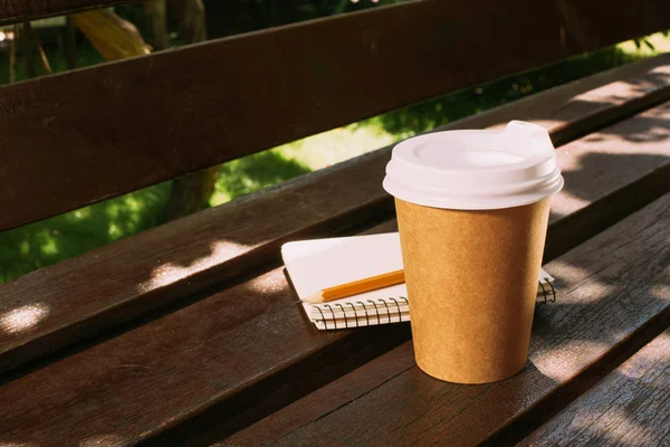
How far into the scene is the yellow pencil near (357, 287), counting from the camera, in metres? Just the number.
0.704
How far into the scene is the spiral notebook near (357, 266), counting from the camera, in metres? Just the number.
0.729
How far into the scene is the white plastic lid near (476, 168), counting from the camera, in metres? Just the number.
0.601
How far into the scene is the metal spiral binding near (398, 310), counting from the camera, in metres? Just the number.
0.698
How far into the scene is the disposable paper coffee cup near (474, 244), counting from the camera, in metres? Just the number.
0.613
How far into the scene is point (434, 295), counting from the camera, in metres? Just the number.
0.635
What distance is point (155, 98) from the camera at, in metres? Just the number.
0.884
